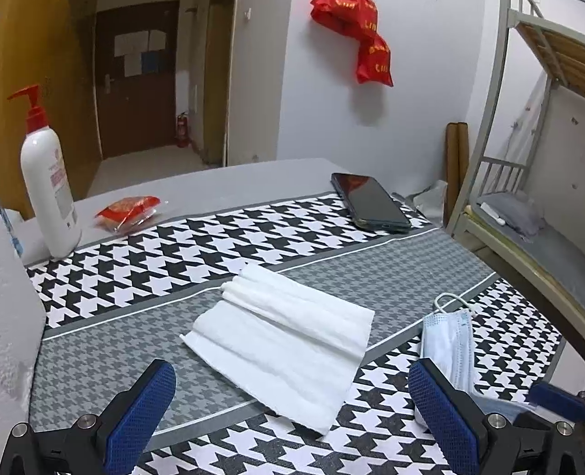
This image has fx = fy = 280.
Q1. Tell me the distance from the viewpoint to point (118, 334).
1: 0.29 m
2: 0.18 m
A1. 2

Q2. I'd like the distance from the camera to point (424, 186).
1: 2.01 m
2: 3.37 m
A2. 1

Q3. Between point (453, 438) and point (432, 172), which is further from where the shot was taken?
1: point (432, 172)
2: point (453, 438)
A3. 1

Q4. Which lies at a shorter distance from the camera: point (113, 120) or point (470, 138)?
1: point (113, 120)
2: point (470, 138)
A4. 2

Q5. How far apart are point (432, 172) and point (118, 334) in real space, point to point?
1: 2.25 m
2: 1.37 m
A5. 1

Q6. What's the z-distance of point (95, 113) from the camera?
1: 5.47 m
2: 2.65 m
A6. 2

